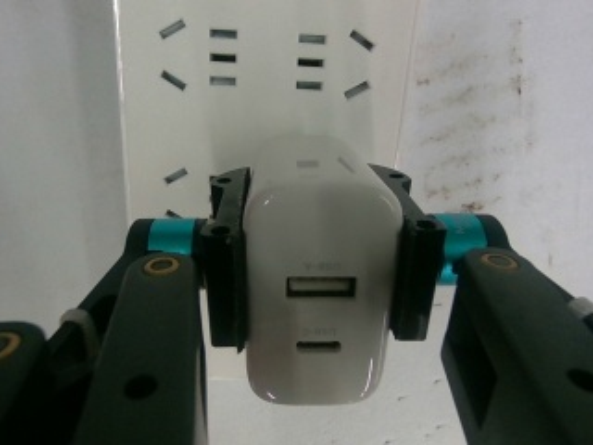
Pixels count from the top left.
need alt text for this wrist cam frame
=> A robot gripper holds a white USB charger in front of a white power strip.
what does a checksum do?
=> It's a small value computed from data so you can detect whether the data got changed or corrupted.
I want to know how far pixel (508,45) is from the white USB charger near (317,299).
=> About 12.4 centimetres
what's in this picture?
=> Two black gripper fingers with teal parts are holding a white charger with two USB ports, with a white multi-socket power strip behind it on a light, scuffed surface.
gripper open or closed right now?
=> Closed on an object
